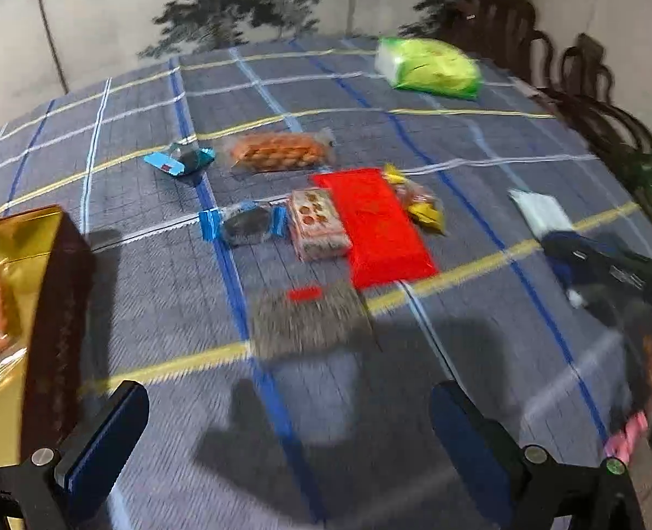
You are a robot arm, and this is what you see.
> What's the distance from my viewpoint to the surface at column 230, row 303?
196mm
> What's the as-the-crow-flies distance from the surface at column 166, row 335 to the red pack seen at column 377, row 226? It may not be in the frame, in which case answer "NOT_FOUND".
153mm
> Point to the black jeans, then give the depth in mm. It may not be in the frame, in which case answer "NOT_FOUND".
NOT_FOUND
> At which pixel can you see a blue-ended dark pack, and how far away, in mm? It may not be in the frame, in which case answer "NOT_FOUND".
column 243, row 226, 216mm
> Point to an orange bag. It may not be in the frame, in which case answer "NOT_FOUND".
column 281, row 151
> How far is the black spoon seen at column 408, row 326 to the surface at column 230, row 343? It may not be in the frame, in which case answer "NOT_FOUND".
NOT_FOUND
